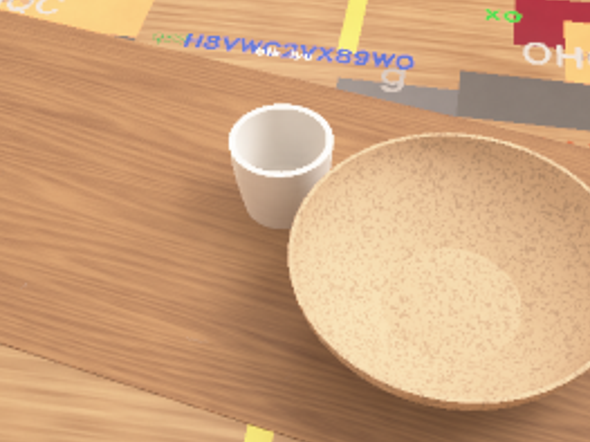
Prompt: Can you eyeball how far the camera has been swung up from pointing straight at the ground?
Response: approximately 41°

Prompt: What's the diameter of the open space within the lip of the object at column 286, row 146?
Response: approximately 44 mm

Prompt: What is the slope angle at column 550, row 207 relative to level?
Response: approximately 46°

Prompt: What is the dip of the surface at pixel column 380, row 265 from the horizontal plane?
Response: approximately 25°

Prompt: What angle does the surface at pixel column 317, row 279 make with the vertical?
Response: approximately 47°

